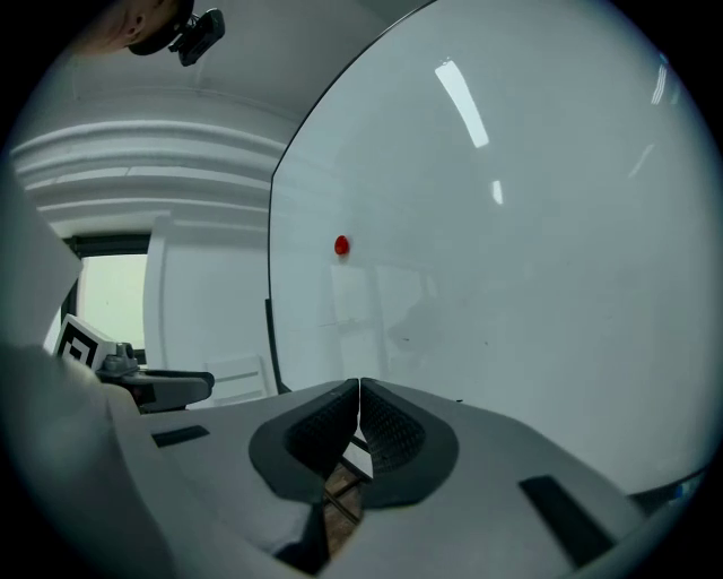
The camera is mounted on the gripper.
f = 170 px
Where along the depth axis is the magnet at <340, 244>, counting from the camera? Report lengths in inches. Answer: It's 9.9 in away.
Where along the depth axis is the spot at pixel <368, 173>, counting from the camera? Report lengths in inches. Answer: It's 8.7 in away.
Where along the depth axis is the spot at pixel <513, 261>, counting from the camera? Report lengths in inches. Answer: It's 4.4 in away.
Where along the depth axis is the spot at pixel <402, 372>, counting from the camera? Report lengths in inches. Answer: It's 7.6 in away.
